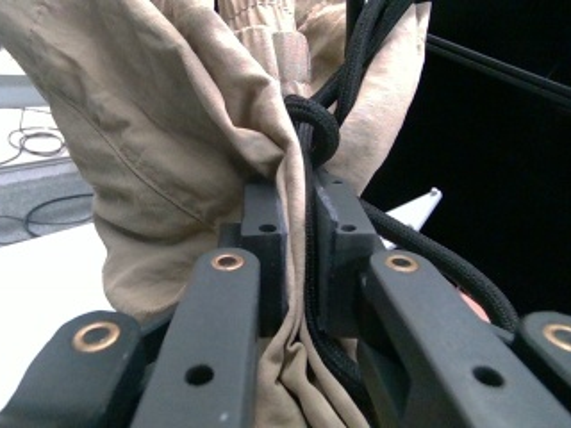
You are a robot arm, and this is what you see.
<question>depth of pixel <509, 31> relative to pixel <452, 368>, how much more
Report lengths in cm. A rough figure will do.</question>
<answer>101 centimeters.</answer>
<question>depth of the tan cloth at <156, 123>
Report lengths in cm. A rough figure will do.</question>
<answer>12 centimeters.</answer>
<question>which one closer to camera, pixel <543, 107> or pixel <231, 261>?</question>
<answer>Pixel <231, 261>.</answer>
<question>Estimate the distance from the camera to pixel <473, 191>. Report lengths in cm. A rough figure will do.</question>
<answer>121 centimeters.</answer>
<question>What's the camera's distance to pixel <566, 257>? Report lengths in cm. A rough figure will do.</question>
<answer>112 centimeters.</answer>
